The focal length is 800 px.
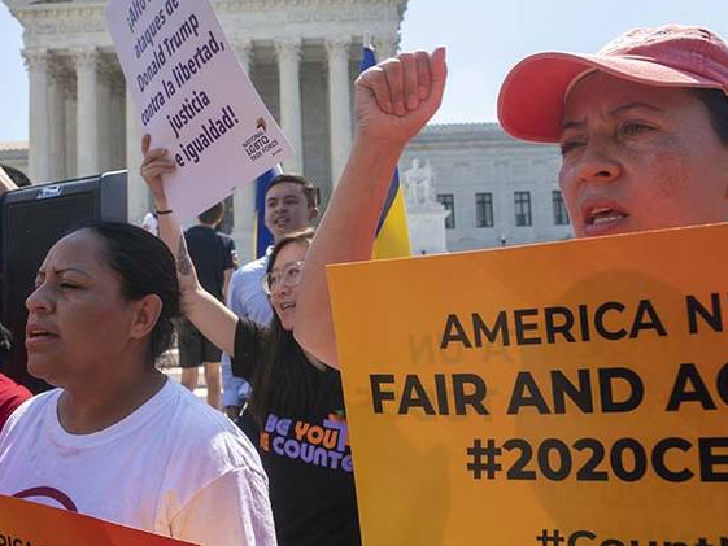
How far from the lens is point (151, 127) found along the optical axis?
135 inches

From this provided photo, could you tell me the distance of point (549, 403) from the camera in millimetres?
1056

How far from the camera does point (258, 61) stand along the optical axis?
4436cm

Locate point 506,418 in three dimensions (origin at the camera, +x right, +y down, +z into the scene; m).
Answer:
(0.19, 0.20, 1.07)

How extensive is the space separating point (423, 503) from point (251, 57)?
4394 centimetres

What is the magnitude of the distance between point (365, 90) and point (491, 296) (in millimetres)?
551

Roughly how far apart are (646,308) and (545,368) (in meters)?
0.15

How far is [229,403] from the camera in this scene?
639 centimetres

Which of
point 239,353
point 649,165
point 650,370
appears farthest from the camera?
point 239,353

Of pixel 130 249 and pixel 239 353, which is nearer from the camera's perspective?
pixel 130 249

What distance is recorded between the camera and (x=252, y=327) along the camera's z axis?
10.1 feet

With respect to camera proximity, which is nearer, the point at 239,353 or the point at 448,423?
the point at 448,423

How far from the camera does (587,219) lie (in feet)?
4.27

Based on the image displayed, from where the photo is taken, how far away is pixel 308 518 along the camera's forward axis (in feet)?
8.84

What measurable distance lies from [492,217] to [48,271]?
5220 centimetres

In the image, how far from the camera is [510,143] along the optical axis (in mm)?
52771

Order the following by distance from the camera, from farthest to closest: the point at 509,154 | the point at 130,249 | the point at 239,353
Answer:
the point at 509,154 → the point at 239,353 → the point at 130,249

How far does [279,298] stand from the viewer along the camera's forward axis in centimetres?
308

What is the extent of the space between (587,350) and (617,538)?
0.78 ft

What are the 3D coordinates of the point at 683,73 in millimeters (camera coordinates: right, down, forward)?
(496, -309, 1279)

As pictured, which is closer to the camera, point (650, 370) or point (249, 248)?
point (650, 370)

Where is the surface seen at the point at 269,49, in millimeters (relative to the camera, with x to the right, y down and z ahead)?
(-5083, -11871, 43431)

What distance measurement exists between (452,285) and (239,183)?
1.99m
